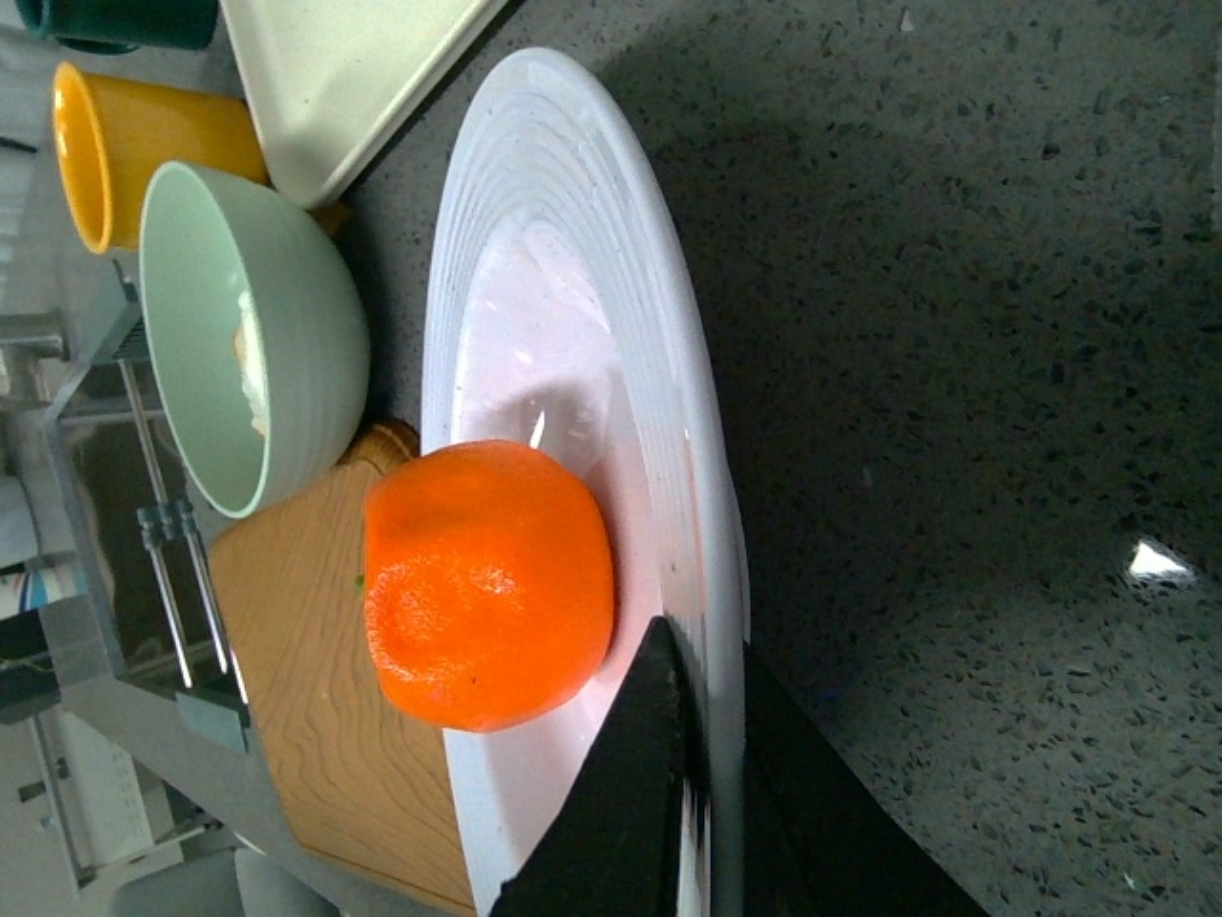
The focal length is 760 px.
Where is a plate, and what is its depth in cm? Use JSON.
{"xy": [566, 348], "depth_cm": 18.4}
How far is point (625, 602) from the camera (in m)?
0.172
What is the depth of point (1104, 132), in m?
0.114
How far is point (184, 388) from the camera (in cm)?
34.8
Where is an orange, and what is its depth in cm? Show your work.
Position in the image: (489, 597)
Opposite edges: (488, 442), (488, 730)
Size in pixels = 730 - 442 = 288 px
Real size: about 6.3 cm
Distance = focal length * real size / size in pixels = 760 * 6.3 / 288 = 16.6 cm
